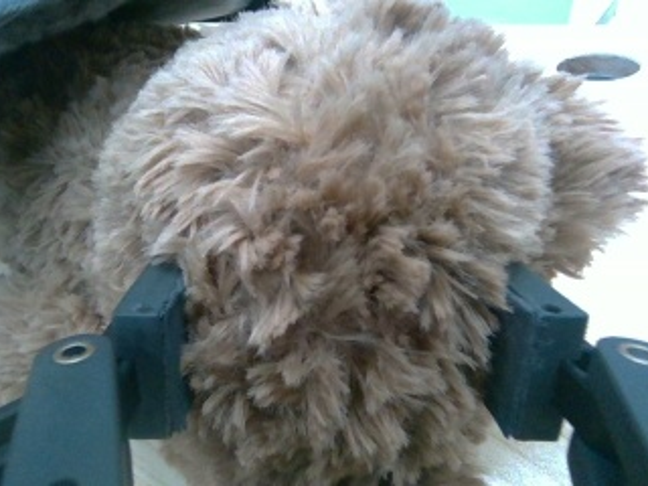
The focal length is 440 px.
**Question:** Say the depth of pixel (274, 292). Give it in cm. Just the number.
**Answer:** 7.3

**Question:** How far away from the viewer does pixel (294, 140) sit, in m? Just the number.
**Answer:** 0.075

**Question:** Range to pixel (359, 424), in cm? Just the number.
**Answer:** 7.7

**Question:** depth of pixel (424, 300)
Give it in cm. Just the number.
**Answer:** 7.6

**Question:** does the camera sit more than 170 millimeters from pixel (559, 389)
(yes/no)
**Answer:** No.

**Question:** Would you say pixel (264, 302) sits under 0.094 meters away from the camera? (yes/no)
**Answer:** Yes.

